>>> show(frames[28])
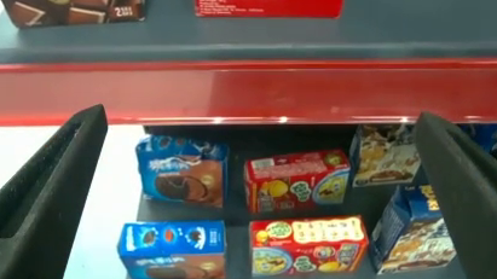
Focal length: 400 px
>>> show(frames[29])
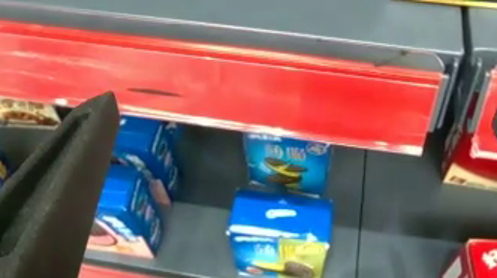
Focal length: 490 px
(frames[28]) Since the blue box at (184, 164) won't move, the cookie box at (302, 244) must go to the left in the image to meet it.
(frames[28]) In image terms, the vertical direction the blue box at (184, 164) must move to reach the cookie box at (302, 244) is down.
